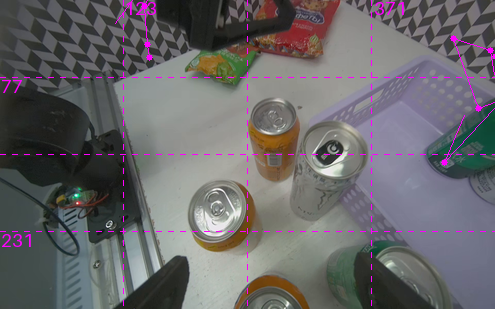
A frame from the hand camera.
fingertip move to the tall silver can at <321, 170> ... Right by 4.7 cm; up by 2.1 cm; forward by 5.7 cm.
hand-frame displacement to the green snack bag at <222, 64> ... Left by 8.5 cm; up by 9.7 cm; forward by 35.0 cm.
